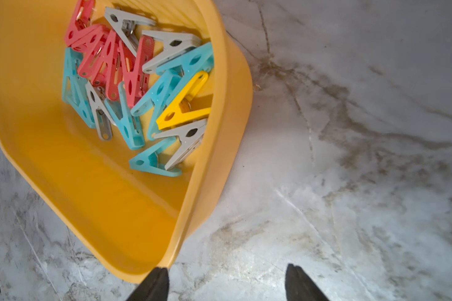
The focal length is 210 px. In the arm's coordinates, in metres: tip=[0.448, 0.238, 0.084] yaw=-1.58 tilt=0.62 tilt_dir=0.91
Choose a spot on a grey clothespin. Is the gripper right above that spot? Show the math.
Grey clothespin: pixel (189, 133)
Where the gripper would land: (273, 226)
Error right in the picture ≈ -0.062 m
Error up in the picture ≈ 0.062 m
Picture right, in the arm's axes = (cos(yaw), sin(yaw)) = (cos(-1.58), sin(-1.58)) = (-0.009, -1.000)
Picture up, in the arm's axes = (-sin(yaw), cos(yaw)) = (1.000, -0.009)
Move = error right · picture right + error up · picture up = -0.062 · (-0.009, -1.000) + 0.062 · (1.000, -0.009) = (0.063, 0.061) m
New position = tip + move = (0.448, 0.238) + (0.063, 0.061) = (0.511, 0.299) m
Distance to move = √(0.063² + 0.061²) = 0.088 m
Lined up (within 0.02 m)? 0.088 ≥ 0.02, so no
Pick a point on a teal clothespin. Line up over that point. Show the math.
Teal clothespin: pixel (74, 95)
Where the gripper would land: (273, 226)
Error right in the picture ≈ -0.207 m
Error up in the picture ≈ 0.098 m
Picture right, in the arm's axes = (cos(yaw), sin(yaw)) = (cos(-1.58), sin(-1.58)) = (-0.009, -1.000)
Picture up, in the arm's axes = (-sin(yaw), cos(yaw)) = (1.000, -0.009)
Move = error right · picture right + error up · picture up = -0.207 · (-0.009, -1.000) + 0.098 · (1.000, -0.009) = (0.100, 0.206) m
New position = tip + move = (0.448, 0.238) + (0.100, 0.206) = (0.548, 0.444) m
Distance to move = √(0.100² + 0.206²) = 0.229 m
Already lined up (within 0.02 m)? 0.229 ≥ 0.02, so no
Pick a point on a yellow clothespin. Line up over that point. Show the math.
Yellow clothespin: pixel (177, 114)
Where the gripper would land: (273, 226)
Error right in the picture ≈ -0.070 m
Error up in the picture ≈ 0.075 m
Picture right, in the arm's axes = (cos(yaw), sin(yaw)) = (cos(-1.58), sin(-1.58)) = (-0.009, -1.000)
Picture up, in the arm's axes = (-sin(yaw), cos(yaw)) = (1.000, -0.009)
Move = error right · picture right + error up · picture up = -0.070 · (-0.009, -1.000) + 0.075 · (1.000, -0.009) = (0.076, 0.069) m
New position = tip + move = (0.448, 0.238) + (0.076, 0.069) = (0.524, 0.307) m
Distance to move = √(0.076² + 0.069²) = 0.103 m
Already lined up (within 0.02 m)? 0.103 ≥ 0.02, so no
